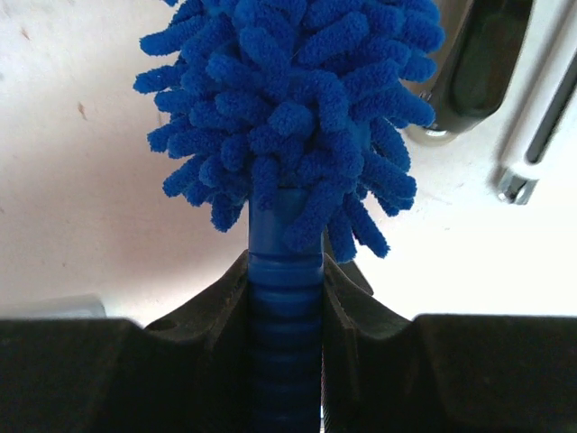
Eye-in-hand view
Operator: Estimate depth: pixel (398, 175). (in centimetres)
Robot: 10.1 cm
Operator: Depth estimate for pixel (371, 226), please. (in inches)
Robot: 4.4 in
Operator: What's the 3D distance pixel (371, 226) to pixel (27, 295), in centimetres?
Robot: 27.4 cm
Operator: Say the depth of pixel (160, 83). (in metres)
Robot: 0.109 m
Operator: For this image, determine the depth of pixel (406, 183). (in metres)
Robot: 0.101 m
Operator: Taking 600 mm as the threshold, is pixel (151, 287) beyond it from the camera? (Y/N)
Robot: N
